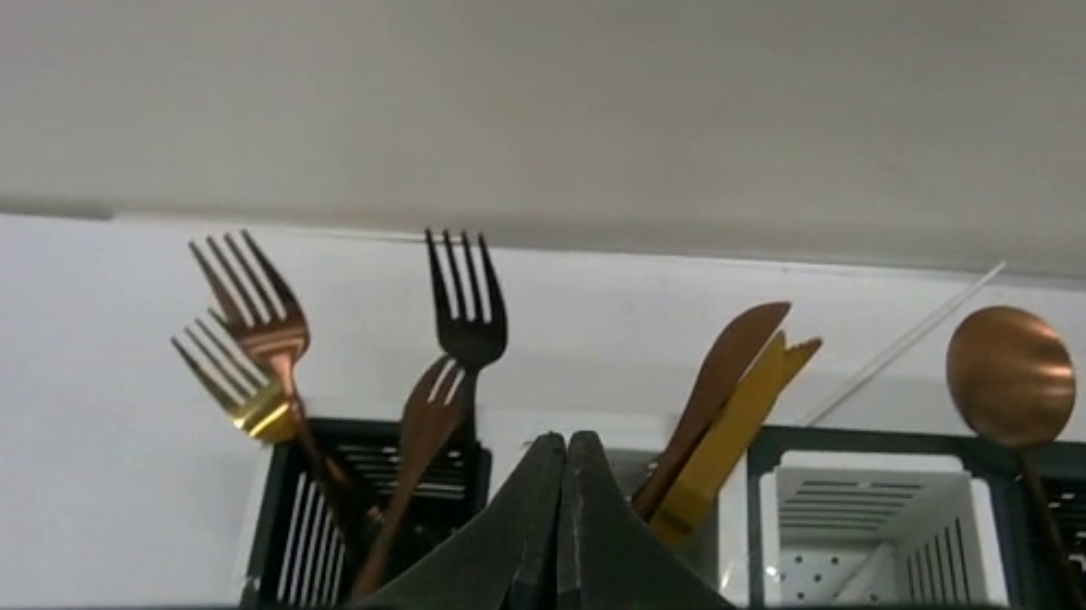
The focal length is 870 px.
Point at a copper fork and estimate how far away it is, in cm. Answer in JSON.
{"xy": [438, 401], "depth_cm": 32.0}
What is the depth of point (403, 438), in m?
0.322
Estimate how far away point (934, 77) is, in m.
0.392
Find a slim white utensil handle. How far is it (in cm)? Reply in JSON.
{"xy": [929, 324], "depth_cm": 50.1}
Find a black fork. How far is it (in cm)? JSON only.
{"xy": [473, 322], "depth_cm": 31.2}
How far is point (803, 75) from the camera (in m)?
0.397
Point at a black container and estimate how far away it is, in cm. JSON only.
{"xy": [298, 565], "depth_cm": 34.0}
